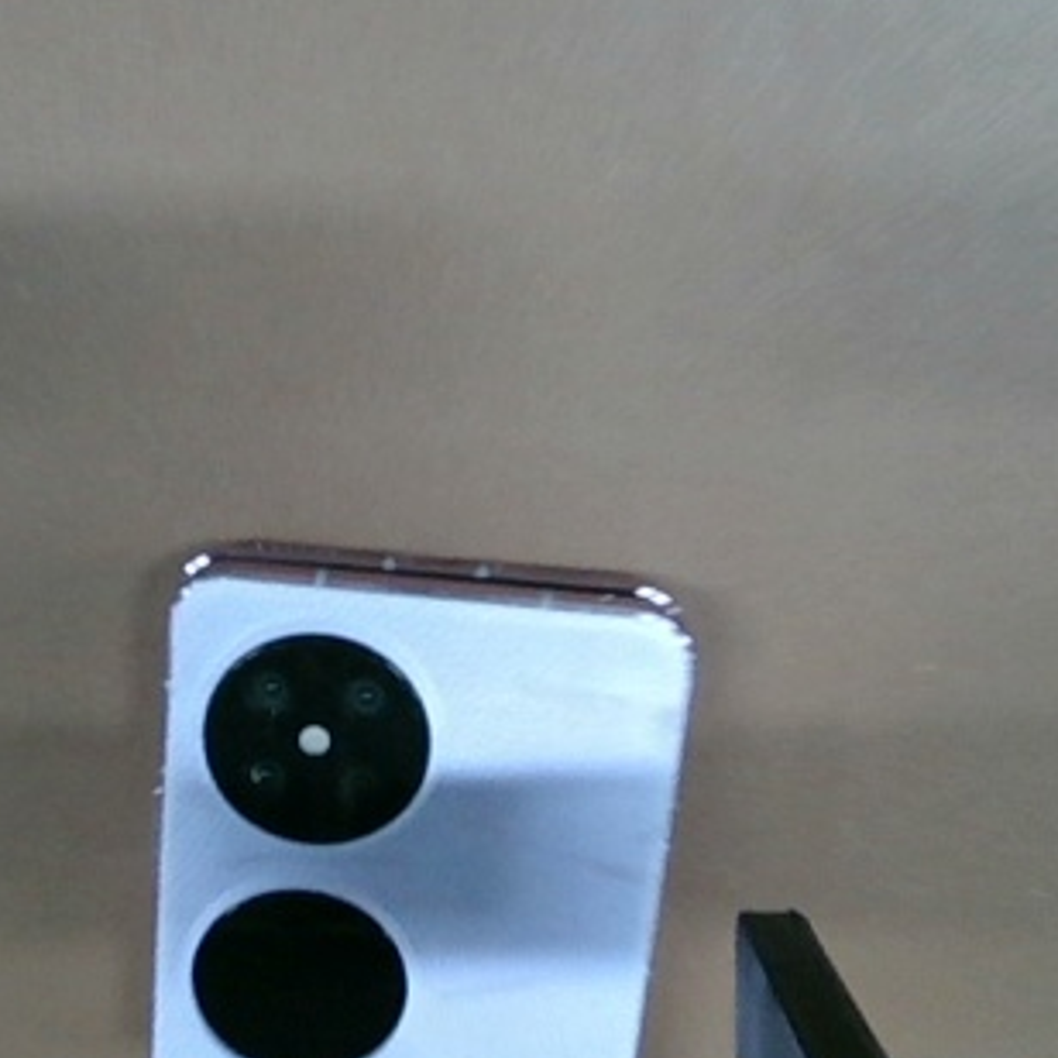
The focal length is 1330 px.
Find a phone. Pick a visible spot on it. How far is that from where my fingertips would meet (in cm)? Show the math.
Where the fingertips would meet: pixel (347, 939), depth ~ 16.4 cm
Phone: pixel (420, 750), depth ~ 18.5 cm
Ahead = object depth - fingertip depth = 18.5 - 16.4 = 2.1 cm
Right of the fingertips ~ 0.9 cm
Down from the fingertips ~ -1.9 cm
Distance = sqrt(ahead**2 + right**2 + down**2) = sqrt(2.1**2 + 0.9**2 + (-1.9)**2) = 3.0 cm
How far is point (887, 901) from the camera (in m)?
0.202
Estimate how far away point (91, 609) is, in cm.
19.9
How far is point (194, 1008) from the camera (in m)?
0.196
